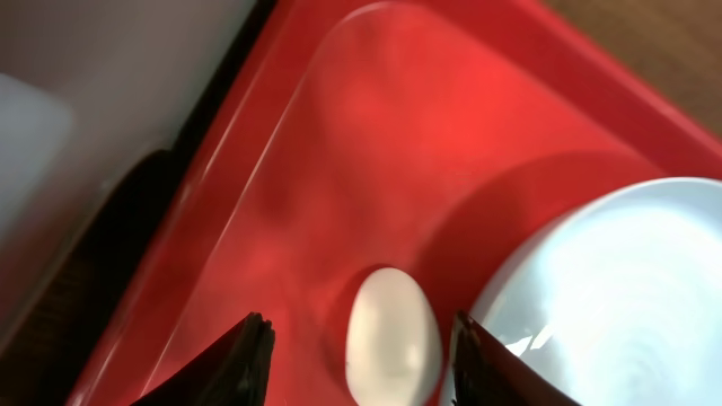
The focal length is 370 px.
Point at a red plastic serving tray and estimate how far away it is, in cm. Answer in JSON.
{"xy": [452, 122], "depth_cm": 13.6}
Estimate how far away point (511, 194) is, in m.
0.143
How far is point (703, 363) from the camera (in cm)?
15.9
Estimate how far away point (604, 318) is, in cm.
14.7
